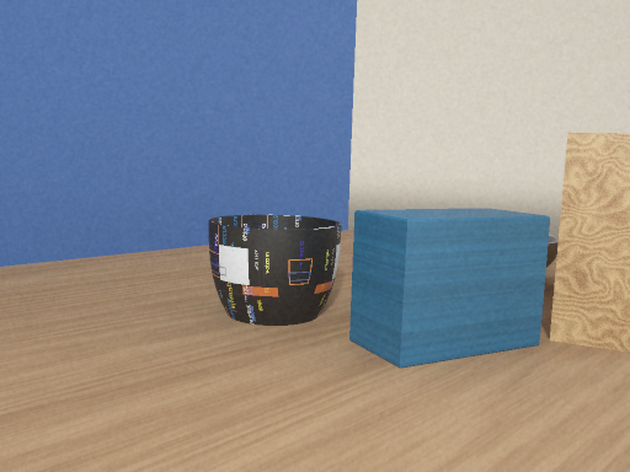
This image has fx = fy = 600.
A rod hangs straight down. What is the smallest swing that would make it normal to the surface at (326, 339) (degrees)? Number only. 0
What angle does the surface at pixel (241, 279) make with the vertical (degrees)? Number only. 10
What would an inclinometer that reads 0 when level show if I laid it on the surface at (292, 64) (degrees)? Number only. 90
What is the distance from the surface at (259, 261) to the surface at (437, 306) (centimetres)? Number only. 11
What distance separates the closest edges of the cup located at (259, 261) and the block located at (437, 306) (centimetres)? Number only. 3
